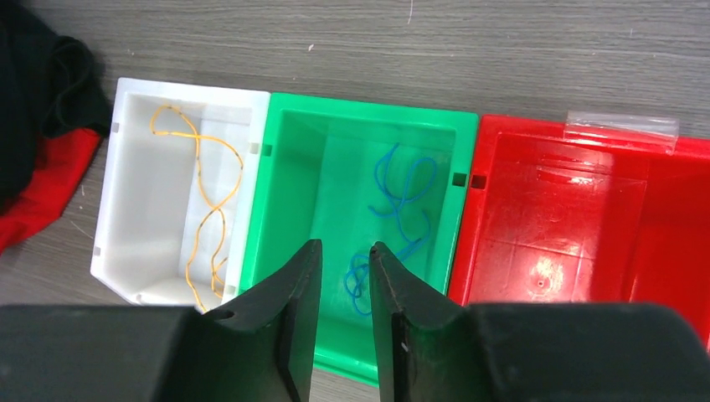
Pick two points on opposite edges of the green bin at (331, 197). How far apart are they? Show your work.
Actual size ≈ 11.8 cm
Edges: (250, 221), (452, 254)
Size in the image = √((452 - 250)² + (254 - 221)²) = 205 px
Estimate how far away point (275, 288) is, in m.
0.092
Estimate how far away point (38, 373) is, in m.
0.031
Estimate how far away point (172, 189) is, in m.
0.304
